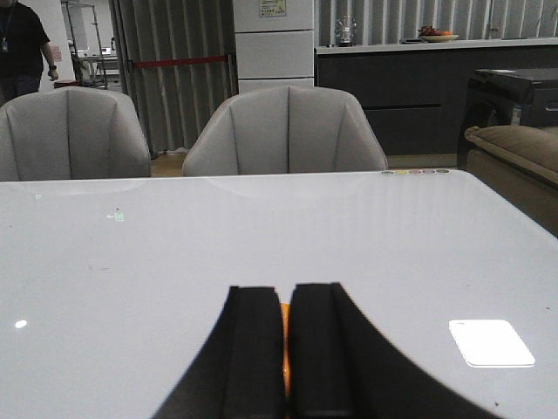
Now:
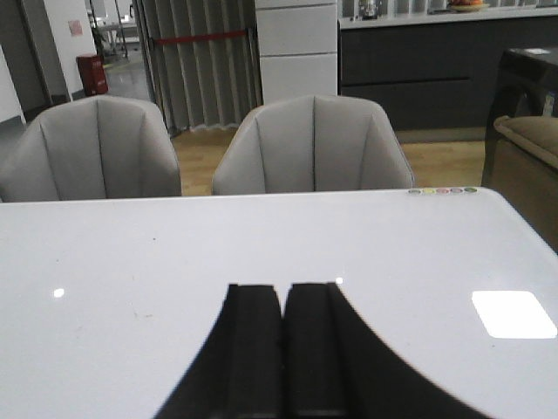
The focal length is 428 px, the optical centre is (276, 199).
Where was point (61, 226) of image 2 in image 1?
[19, 200]
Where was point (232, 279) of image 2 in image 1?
[198, 239]
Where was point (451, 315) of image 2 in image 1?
[424, 264]
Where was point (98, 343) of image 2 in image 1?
[47, 292]
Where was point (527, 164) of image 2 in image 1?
[498, 169]
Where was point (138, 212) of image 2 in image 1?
[103, 188]
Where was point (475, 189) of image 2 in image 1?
[447, 171]
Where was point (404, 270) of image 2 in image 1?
[377, 230]
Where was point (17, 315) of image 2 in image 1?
out of view
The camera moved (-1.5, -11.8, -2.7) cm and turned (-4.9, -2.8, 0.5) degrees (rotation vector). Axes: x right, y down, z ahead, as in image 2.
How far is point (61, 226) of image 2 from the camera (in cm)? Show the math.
In image 1: (19, 200)
Lens distortion: small
Without the rotation = (19, 200) rotated by (4.9, 2.8, -0.5) degrees = (46, 166)
Parallax in y = 166 - 226 = -60 px
Pixels from centre = 166 - 199 = -33 px
Depth = (focal length × move down - pixels from centre × move ahead) / parallax = (428 × (-11.8) - (-33) × (-2.7)) / (-60) = (-5050.4 - 89.1) / (-60) = -5139.5 / (-60) = 85.7 cm
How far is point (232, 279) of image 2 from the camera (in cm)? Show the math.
In image 1: (198, 239)
Lens distortion: small
Without the rotation = (198, 239) rotated by (4.9, 2.8, -0.5) degrees = (220, 203)
Parallax in y = 203 - 279 = -76 px
Pixels from centre = 203 - 199 = 4 px
Depth = (focal length × move down - pixels from centre × move ahead) / parallax = (428 × (-11.8) - 4 × (-2.7)) / (-76) = (-5050.4 - (-10.8)) / (-76) = -5039.6 / (-76) = 66.3 cm
